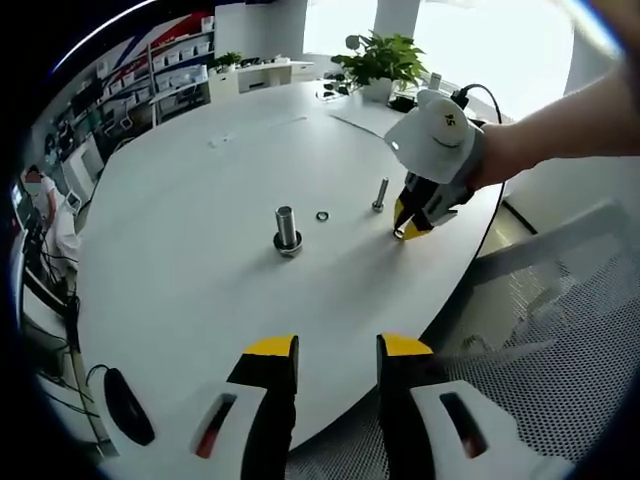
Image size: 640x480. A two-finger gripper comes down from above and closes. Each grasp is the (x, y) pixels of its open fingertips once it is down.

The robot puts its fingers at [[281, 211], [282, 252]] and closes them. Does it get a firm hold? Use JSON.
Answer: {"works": true}

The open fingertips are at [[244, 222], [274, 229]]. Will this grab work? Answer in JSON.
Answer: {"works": false, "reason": "finger_hits_object"}

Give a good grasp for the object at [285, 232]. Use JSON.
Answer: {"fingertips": [[270, 225], [303, 235]]}

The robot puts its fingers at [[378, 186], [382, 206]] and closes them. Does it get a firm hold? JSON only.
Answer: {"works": true}

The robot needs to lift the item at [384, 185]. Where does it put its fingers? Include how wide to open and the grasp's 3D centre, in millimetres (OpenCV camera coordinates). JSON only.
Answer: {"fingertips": [[374, 187], [387, 205]], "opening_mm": 44, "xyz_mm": [71, -72, 314]}

